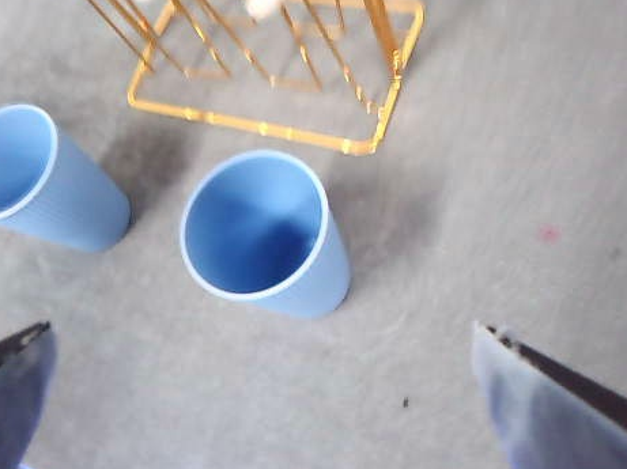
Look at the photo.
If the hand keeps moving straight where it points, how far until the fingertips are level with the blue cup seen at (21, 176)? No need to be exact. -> 12 inches
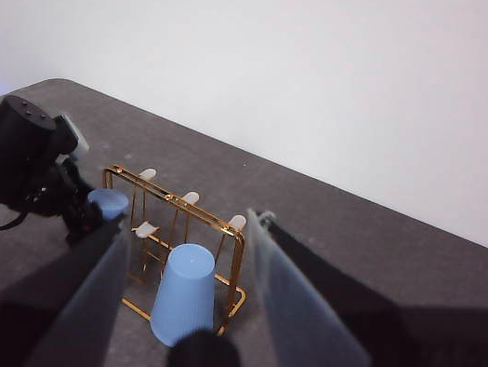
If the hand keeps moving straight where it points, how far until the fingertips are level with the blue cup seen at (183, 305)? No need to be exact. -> 11 inches
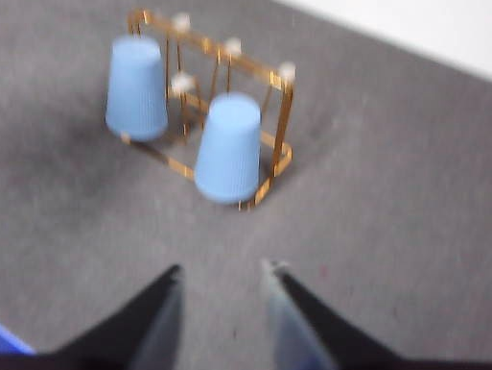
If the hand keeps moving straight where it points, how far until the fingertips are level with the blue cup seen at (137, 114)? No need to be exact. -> 16 inches
